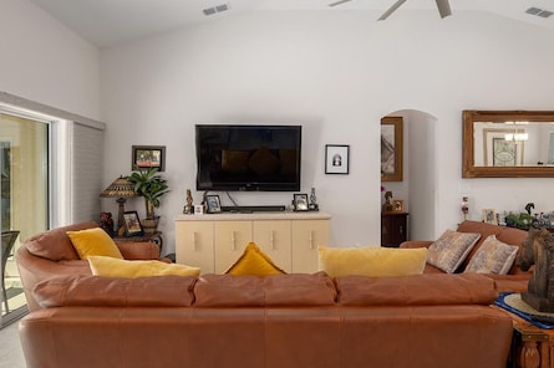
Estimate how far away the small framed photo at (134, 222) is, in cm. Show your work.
Edges: (132, 210), (132, 236)
True size: about 32.6 cm
Apparent size = 236 - 210 = 26 px
Focal length: about 390 px
Depth = focal length * true size / apparent size = 390 * 32.6 / 26 = 489.0 cm
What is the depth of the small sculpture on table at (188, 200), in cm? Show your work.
Edges: (190, 189), (187, 214)
True size: about 32.7 cm
Apparent size = sqrt((190 - 187)^2 + (214 - 189)^2) = 25 px
Depth = focal length * true size / apparent size = 390 * 32.7 / 25 = 510.1 cm
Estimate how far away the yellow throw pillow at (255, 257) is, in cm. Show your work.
Edges: (224, 273), (287, 273)
True size: about 31.9 cm
Apparent size = 287 - 224 = 63 px
Depth = focal length * true size / apparent size = 390 * 31.9 / 63 = 197.5 cm
